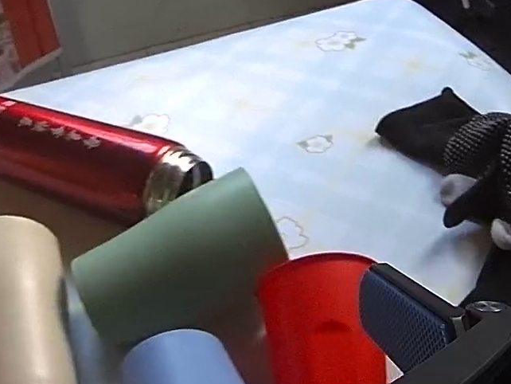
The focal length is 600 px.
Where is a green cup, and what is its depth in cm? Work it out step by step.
Pixel: (178, 271)
Opposite edges: (87, 312), (271, 219)
Span in the image = √((271 - 87)² + (312 - 219)²) = 206 px
True span ≈ 10.8 cm
Depth = focal length · true span / span in the image = 600 · 10.8 / 206 = 31.5 cm
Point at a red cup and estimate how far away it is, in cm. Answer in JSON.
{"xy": [321, 335], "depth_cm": 24.8}
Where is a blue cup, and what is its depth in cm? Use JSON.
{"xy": [190, 382], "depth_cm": 24.5}
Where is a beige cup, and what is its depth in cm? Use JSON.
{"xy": [15, 327], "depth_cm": 29.1}
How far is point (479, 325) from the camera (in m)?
0.081
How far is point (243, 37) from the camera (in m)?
0.592
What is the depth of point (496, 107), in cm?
43.0
